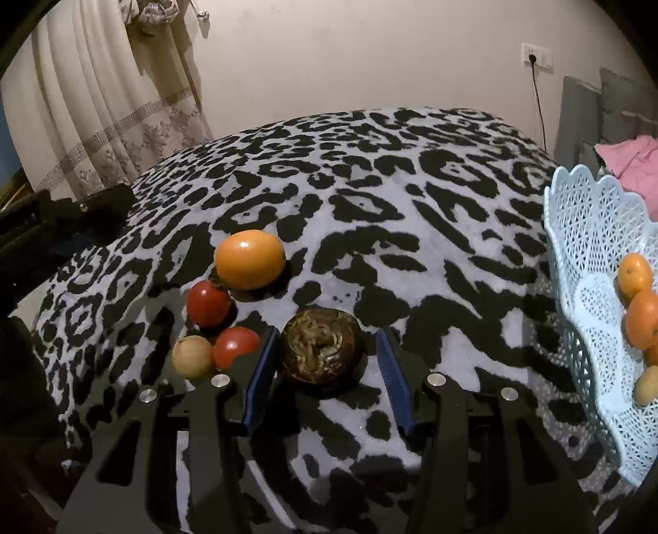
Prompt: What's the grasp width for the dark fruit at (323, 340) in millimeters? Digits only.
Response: 36

